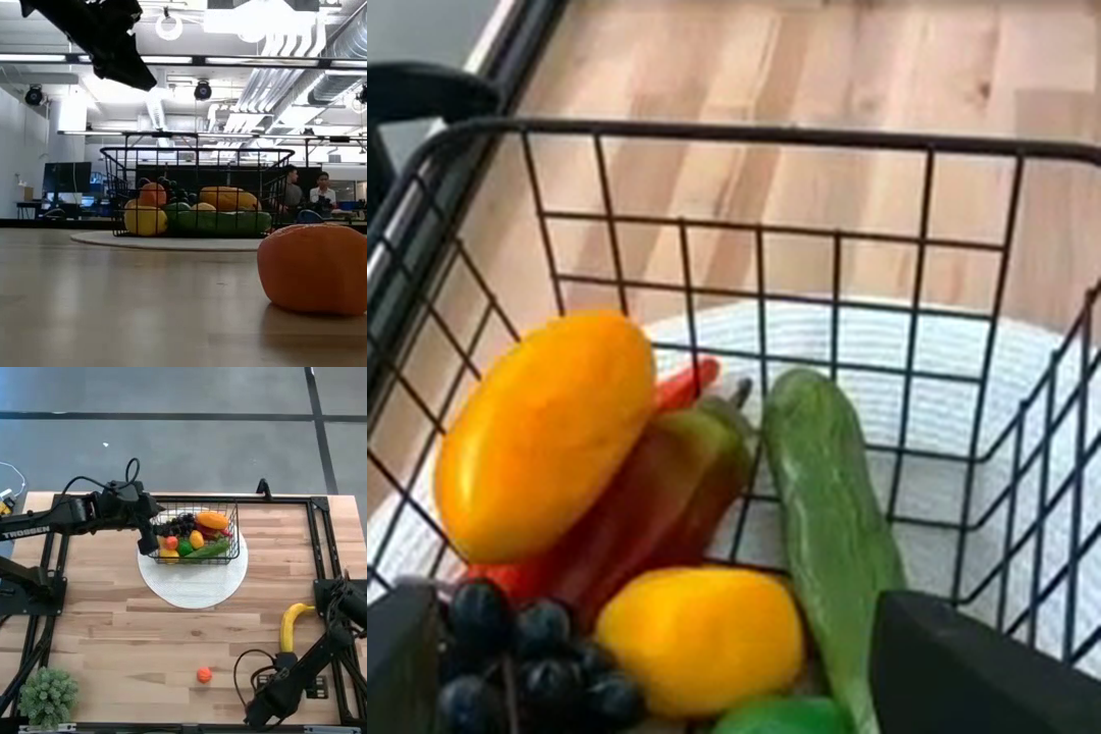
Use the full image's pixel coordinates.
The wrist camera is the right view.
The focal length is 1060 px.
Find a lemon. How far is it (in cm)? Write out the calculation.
Location: (694, 638)
Endpoints: (619, 665), (795, 606)
Apparent size = √((795 - 619)² + (665 - 606)²) = 186 px
True size ≈ 5.8 cm
Distance = focal length · true size / apparent size = 1060 · 5.8 / 186 = 33.1 cm
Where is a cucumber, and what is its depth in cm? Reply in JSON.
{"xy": [838, 566], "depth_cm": 33.0}
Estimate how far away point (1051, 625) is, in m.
0.345
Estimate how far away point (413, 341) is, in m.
0.470
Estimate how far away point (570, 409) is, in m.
0.339
